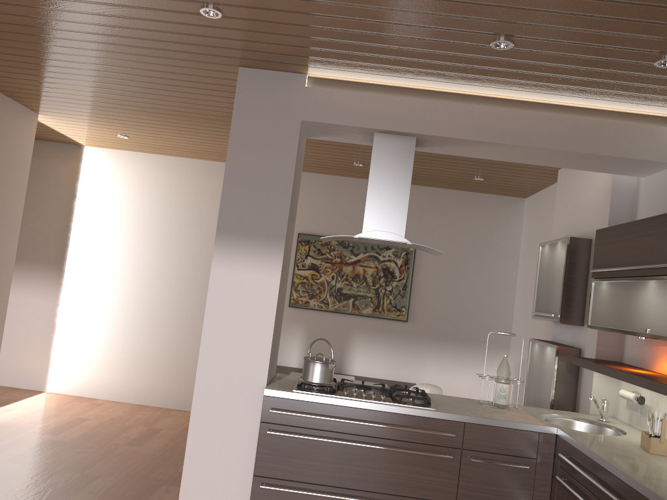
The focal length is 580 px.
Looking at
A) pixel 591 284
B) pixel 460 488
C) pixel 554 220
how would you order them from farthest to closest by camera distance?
pixel 554 220 → pixel 591 284 → pixel 460 488

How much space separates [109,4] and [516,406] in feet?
10.3

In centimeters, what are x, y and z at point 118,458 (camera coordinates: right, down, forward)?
(-165, 159, 442)

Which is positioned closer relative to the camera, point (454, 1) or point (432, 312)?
point (454, 1)

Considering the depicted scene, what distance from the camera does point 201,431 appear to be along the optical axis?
322 centimetres

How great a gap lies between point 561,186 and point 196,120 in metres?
3.01

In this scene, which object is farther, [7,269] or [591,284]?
[7,269]

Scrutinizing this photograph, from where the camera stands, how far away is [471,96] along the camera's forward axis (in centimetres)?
334

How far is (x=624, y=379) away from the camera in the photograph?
116 inches

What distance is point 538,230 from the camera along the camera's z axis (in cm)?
563

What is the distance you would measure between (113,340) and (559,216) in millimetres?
4645

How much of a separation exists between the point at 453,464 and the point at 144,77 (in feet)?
9.92

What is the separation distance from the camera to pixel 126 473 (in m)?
4.11

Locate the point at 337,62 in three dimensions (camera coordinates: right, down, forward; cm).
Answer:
(2, -101, 311)

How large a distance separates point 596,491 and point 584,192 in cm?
230

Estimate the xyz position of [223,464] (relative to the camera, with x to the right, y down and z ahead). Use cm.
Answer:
(-61, 119, 321)

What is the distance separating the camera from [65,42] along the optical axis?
10.9ft

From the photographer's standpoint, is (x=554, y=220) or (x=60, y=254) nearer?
(x=554, y=220)

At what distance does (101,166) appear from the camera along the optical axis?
6.35 metres

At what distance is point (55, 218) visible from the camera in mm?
6322

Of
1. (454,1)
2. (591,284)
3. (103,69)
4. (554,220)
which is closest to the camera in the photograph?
(454,1)

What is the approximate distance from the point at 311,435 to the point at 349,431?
21 centimetres

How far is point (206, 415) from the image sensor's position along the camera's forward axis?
3.23 m
